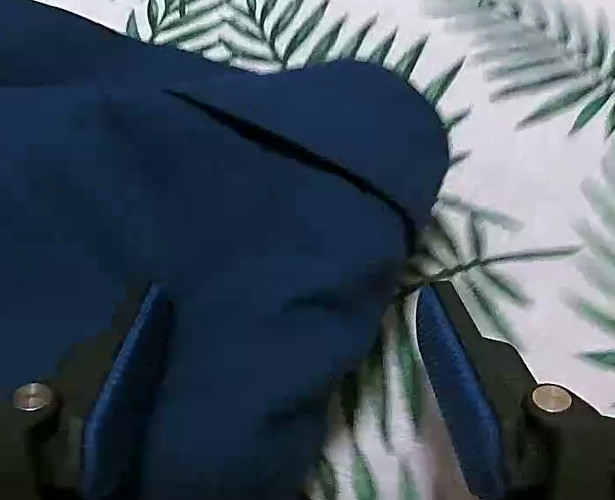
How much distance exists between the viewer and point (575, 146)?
19.3cm

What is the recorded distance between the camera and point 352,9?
0.738ft

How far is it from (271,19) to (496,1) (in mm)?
103

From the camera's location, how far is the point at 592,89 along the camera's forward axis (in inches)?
7.90

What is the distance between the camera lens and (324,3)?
227 millimetres

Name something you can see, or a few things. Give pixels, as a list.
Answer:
- blue garment [49, 222]

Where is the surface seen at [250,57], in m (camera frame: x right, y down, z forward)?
(-0.024, -0.079, 0.218)

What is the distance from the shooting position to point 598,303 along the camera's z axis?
0.171 meters

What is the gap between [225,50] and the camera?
221 mm

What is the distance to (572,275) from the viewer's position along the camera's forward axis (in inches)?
6.93

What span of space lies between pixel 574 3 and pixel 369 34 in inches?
4.06

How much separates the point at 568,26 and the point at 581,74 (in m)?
0.029

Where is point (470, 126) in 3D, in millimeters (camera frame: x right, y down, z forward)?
(62, -45, 200)

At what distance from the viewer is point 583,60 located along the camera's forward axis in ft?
0.676
